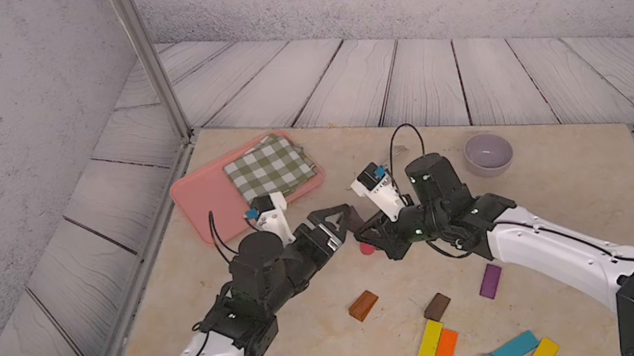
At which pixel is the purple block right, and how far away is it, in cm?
(492, 275), 95.9 cm
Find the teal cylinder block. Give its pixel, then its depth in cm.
(527, 341), 88.6 cm
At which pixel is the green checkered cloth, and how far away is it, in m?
(274, 163), 1.156 m
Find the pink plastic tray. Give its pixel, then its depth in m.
(209, 196), 1.135 m
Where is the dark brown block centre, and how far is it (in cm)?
(438, 303), 92.9 cm
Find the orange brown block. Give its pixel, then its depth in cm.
(361, 309), 91.1 cm
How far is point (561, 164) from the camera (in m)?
1.18
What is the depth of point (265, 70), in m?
1.14
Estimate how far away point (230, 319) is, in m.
0.62
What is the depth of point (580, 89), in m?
1.19
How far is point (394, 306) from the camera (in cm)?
93.3
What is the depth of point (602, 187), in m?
1.12
